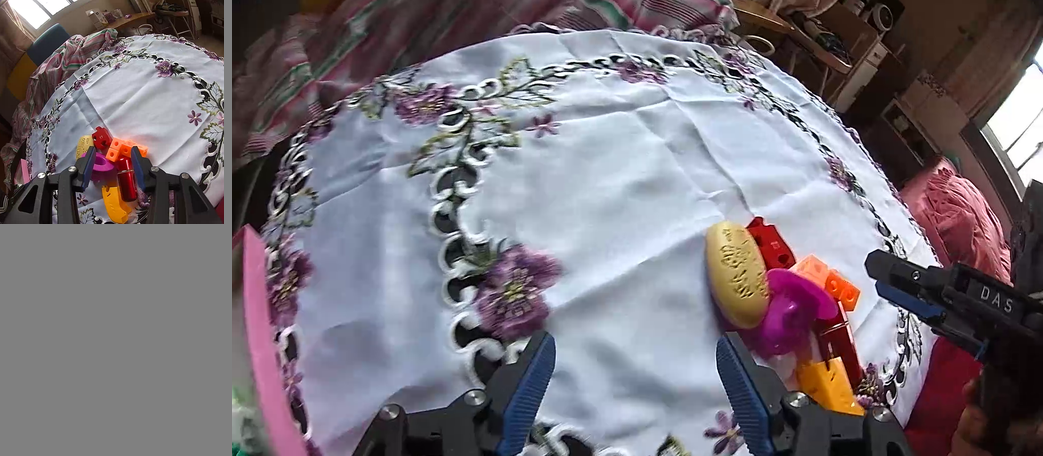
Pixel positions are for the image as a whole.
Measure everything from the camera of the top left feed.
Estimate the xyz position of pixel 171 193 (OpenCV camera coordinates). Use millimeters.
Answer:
(87, 116, 101)

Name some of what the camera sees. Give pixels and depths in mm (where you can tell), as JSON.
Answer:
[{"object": "embroidered white tablecloth", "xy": [150, 96], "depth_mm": 209}, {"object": "red cylinder", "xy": [127, 181], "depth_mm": 126}, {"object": "magenta ring", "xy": [101, 164]}]

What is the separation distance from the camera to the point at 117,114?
0.739ft

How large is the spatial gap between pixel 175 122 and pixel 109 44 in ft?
1.42

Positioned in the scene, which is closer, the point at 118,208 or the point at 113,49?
the point at 118,208

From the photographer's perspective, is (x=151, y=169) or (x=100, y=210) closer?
(x=151, y=169)

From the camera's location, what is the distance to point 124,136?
0.19m

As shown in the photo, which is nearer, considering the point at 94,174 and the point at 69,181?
the point at 69,181

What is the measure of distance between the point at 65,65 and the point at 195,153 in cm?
55.1

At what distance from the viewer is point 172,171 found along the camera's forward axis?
0.395ft

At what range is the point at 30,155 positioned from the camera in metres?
0.33

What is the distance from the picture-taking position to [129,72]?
0.909 feet

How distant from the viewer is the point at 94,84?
321 mm

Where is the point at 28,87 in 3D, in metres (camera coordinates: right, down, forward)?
(-0.635, -0.200, 0.610)

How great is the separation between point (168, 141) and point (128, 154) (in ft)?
0.23

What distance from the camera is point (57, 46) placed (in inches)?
26.64

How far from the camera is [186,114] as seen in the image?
0.507 ft

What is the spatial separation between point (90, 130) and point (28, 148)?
1.258ft
